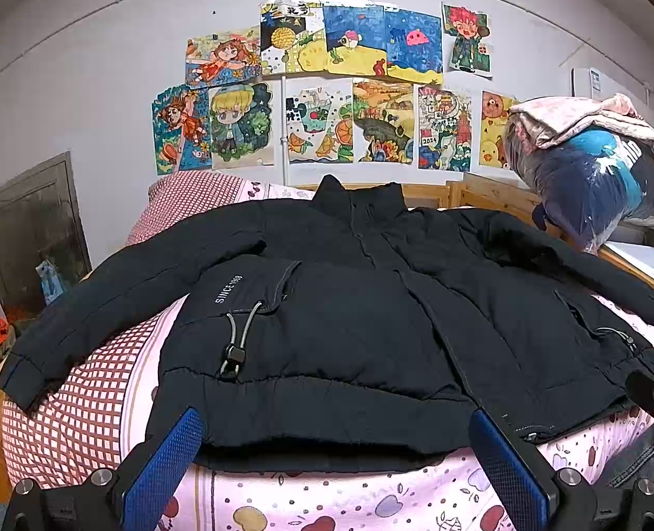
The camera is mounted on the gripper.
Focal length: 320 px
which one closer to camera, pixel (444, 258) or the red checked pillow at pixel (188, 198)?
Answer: Pixel (444, 258).
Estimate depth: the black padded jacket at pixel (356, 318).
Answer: 223 millimetres.
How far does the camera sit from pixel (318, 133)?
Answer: 1209 millimetres.
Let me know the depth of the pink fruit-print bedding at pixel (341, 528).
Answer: 142 millimetres.
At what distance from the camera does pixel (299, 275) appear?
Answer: 285 millimetres.
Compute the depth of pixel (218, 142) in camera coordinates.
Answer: 1172 millimetres.
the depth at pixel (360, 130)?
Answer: 1221 millimetres.
